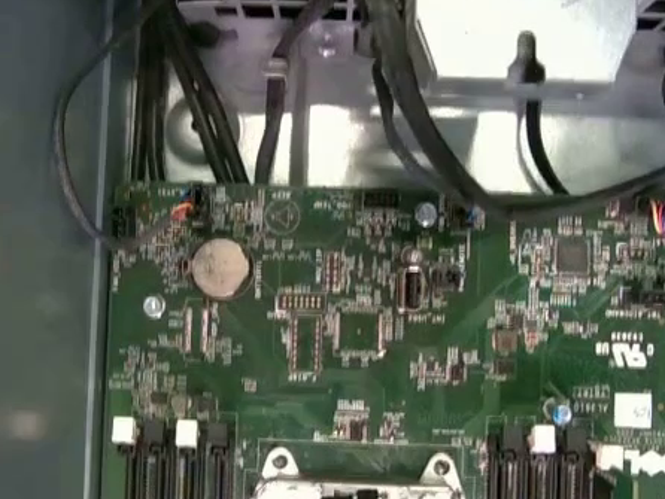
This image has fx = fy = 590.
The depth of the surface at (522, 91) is 13.8 cm.
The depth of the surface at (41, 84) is 16.2 cm.
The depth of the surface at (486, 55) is 13.1 cm.
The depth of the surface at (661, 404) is 20.5 cm.
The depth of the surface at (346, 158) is 22.5 cm.
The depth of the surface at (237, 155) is 22.2 cm.
